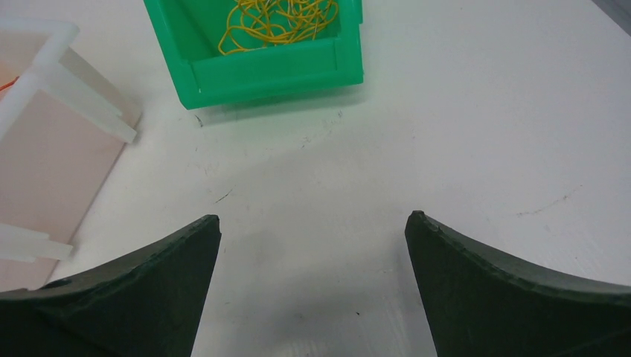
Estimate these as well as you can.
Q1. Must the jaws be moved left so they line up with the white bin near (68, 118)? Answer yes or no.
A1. Yes.

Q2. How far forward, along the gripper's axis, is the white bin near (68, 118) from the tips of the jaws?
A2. 7.2cm.

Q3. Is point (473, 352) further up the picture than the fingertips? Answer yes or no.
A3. No.

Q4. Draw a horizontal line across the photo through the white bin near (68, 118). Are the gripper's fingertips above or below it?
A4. Below.

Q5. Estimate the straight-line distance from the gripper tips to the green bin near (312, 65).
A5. 10.0cm.

